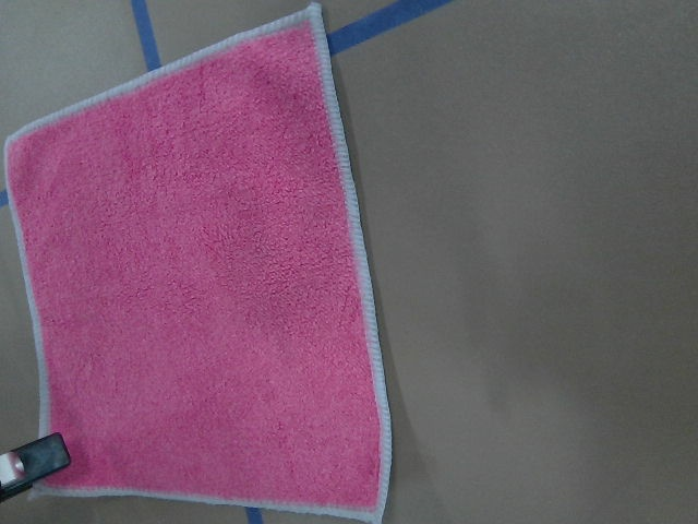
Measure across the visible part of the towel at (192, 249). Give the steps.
True span ≈ 24.7 cm
Edges: (173, 64), (219, 503)
Span in pixels = √((219 - 173)² + (503 - 64)²) = 441 px
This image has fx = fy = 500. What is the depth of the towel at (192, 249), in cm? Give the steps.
Distance from the camera = focal length · true span / span in pixels = 500 · 24.7 / 441 = 28.0 cm
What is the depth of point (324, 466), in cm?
25.6
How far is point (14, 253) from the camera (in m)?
0.350
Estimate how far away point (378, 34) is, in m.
0.228
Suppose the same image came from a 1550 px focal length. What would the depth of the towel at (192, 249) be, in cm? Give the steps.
Distance from the camera = focal length · true span / span in pixels = 1550 · 24.7 / 441 = 86.8 cm
